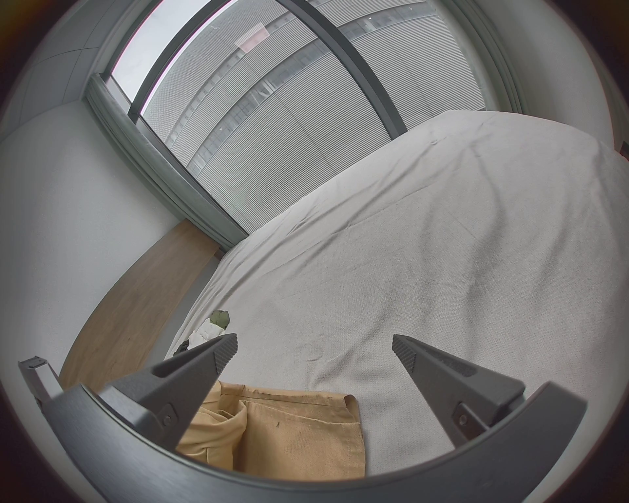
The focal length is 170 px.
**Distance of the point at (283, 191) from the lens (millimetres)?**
1185 mm

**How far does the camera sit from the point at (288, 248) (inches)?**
23.1 in

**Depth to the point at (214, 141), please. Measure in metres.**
0.983 m

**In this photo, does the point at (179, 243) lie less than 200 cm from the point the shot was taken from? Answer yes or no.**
yes

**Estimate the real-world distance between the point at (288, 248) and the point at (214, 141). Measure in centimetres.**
108.8 cm

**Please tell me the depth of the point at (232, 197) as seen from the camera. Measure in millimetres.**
1236 mm

